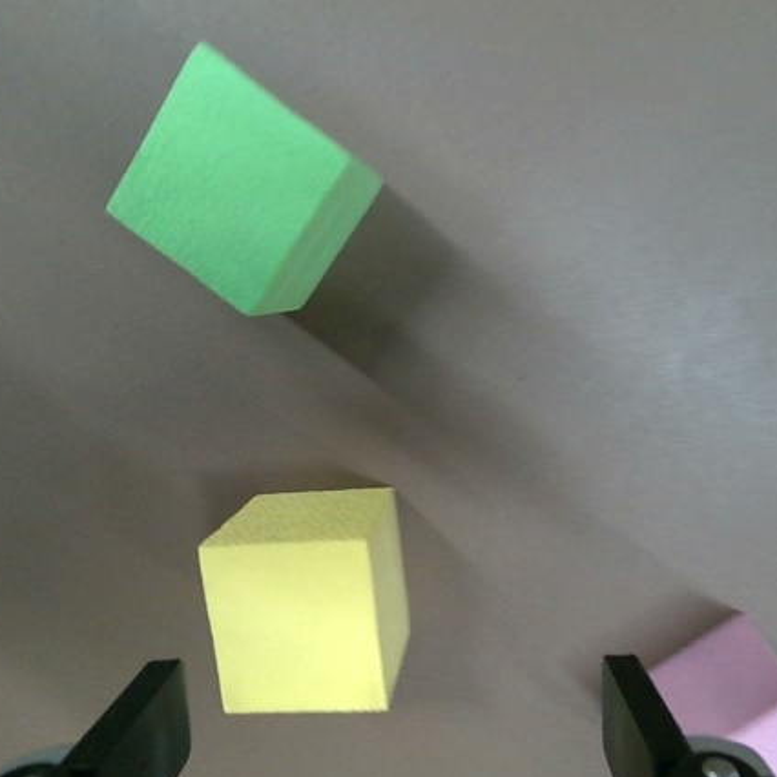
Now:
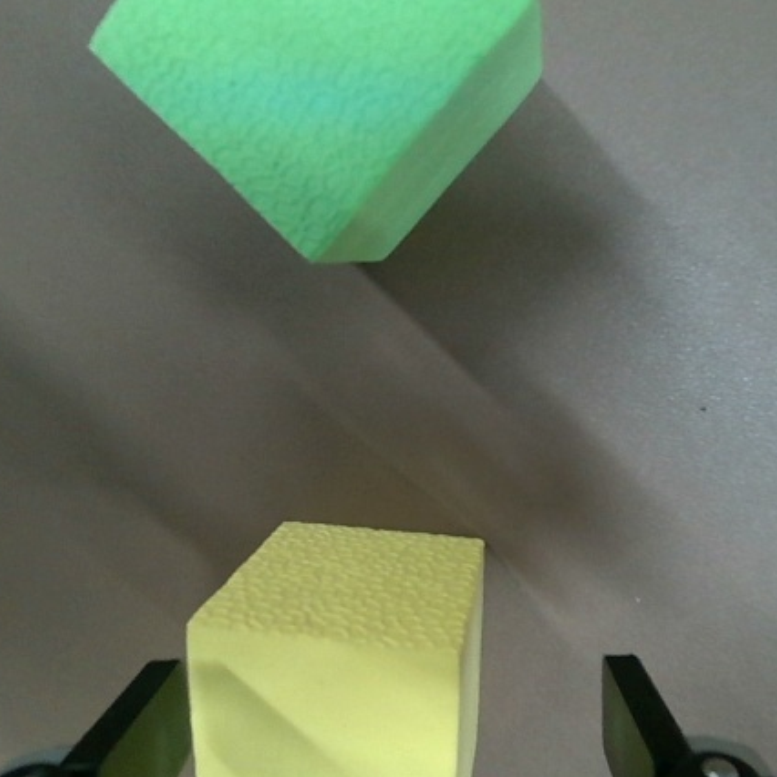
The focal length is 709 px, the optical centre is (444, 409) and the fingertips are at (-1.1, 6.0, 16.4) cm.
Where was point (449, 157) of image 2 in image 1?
[330, 241]
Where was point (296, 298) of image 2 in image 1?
[244, 339]
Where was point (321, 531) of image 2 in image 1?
[283, 497]
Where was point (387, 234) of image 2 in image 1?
[296, 293]
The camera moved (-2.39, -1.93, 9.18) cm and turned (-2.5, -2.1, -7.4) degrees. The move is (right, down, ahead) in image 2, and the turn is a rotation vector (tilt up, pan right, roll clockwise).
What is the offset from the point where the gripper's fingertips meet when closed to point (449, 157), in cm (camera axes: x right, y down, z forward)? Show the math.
Match in image 1: (330, 241)
Lens distortion: small
Without the rotation = (330, 241) rotated by (2.5, 2.1, 7.4) degrees = (380, 197)
Shift in x = 380 - 449 = -69 px
Pixels from centre = 380 - 444 = -64 px
Depth = (focal length * move right - pixels from centre * move ahead) / shift = (709 * (-2.39) - (-64) * 9.18) / (-69) = (-1694.51 - (-587.52)) / (-69) = -1106.99 / (-69) = 16.0 cm
Right of the camera = (x - centre x) * depth / focal length = (449 - 444) * 16.0 / 709 = 0.1 cm
Down from the camera = (y - centre y) * depth / focal length = (157 - 409) * 16.0 / 709 = -5.7 cm
From the fingertips = (right, down, depth) - fingertips = (0.1, -5.7, 16.0) - (-1.1, 6.0, 16.4) = (1.2, -11.7, -0.4) cm
Would closing now pinch that exact spot? no
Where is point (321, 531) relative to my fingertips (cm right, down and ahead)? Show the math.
Match in image 1: (283, 497)
Lens distortion: small
Without the rotation = (283, 497) rotated by (2.5, 2.1, 7.4) degrees = (303, 446)
Shift in y = 446 - 531 = -85 px
Pixels from centre = 446 - 409 = 37 px
Depth = (focal length * move down - pixels from centre * move ahead) / shift = (709 * (-1.93) - 37 * 9.18) / (-85) = (-1368.37 - 339.66) / (-85) = -1708.03 / (-85) = 20.1 cm
Right of the camera = (x - centre x) * depth / focal length = (321 - 444) * 20.1 / 709 = -3.5 cm
Down from the camera = (y - centre y) * depth / focal length = (531 - 409) * 20.1 / 709 = 3.5 cm
From the fingertips = (right, down, depth) - fingertips = (-3.5, 3.5, 20.1) - (-1.1, 6.0, 16.4) = (-2.4, -2.5, 3.7) cm
Would closing now pinch that exact spot? no
